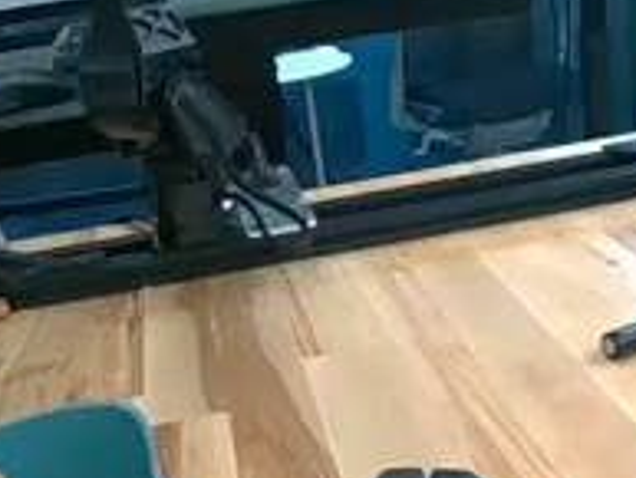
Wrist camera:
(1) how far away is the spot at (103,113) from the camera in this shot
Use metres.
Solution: 0.717 m from the camera.
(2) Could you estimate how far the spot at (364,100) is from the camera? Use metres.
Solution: I'd say 3.637 m.
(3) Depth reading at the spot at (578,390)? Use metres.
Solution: 0.510 m or so.
